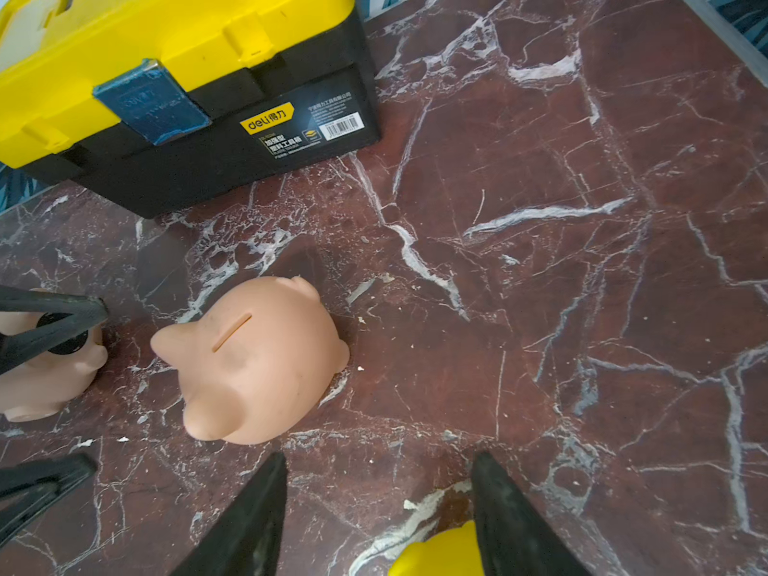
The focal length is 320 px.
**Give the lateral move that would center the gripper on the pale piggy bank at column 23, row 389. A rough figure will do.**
left by 33 centimetres

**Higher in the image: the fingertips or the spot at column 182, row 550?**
the fingertips

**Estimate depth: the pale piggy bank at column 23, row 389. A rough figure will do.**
roughly 30 centimetres

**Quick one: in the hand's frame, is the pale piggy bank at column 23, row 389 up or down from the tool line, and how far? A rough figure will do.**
down by 13 centimetres

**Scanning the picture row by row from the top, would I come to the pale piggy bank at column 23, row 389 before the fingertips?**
yes

